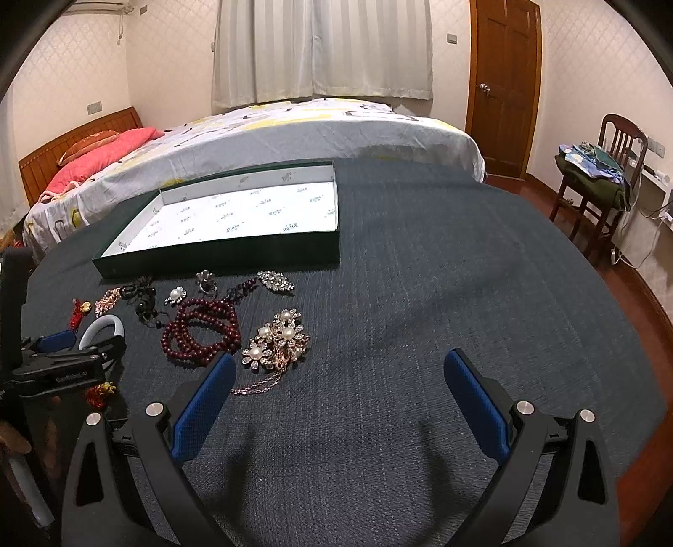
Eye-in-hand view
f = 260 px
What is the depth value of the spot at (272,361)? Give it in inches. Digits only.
6.5
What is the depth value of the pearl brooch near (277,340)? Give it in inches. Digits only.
6.9
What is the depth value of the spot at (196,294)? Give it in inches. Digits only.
8.6
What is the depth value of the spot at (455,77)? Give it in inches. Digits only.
56.3
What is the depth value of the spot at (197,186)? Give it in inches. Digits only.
14.9
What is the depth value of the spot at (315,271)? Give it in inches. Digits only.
9.3
